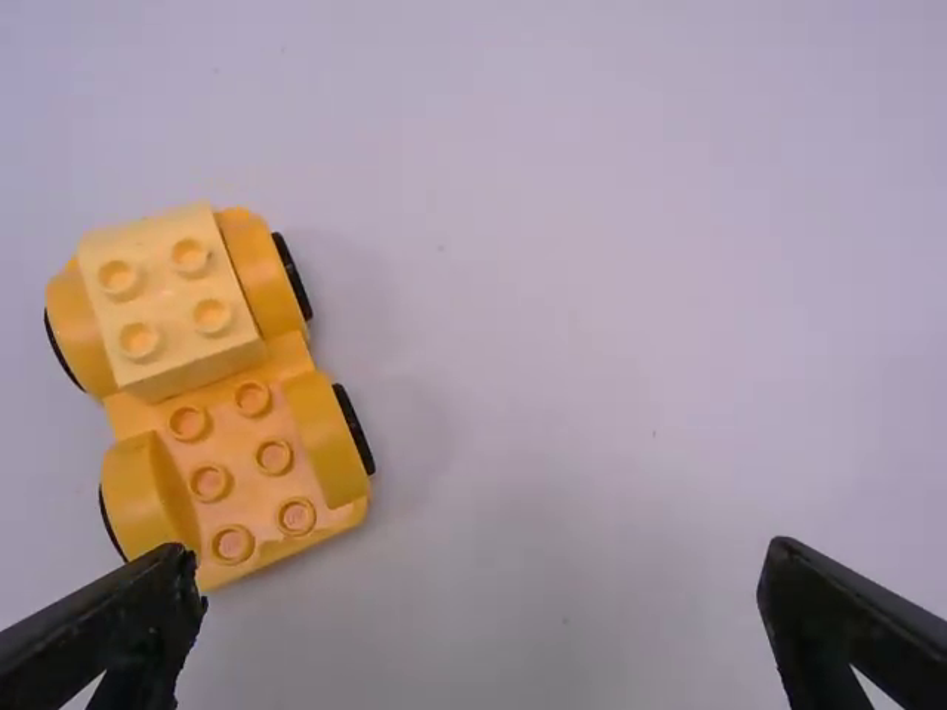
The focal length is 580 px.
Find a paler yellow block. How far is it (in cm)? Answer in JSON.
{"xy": [244, 466], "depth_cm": 14.2}
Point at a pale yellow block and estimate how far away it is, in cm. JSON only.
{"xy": [169, 303], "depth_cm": 13.3}
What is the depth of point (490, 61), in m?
0.217
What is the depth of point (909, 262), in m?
0.222
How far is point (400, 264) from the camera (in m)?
0.188
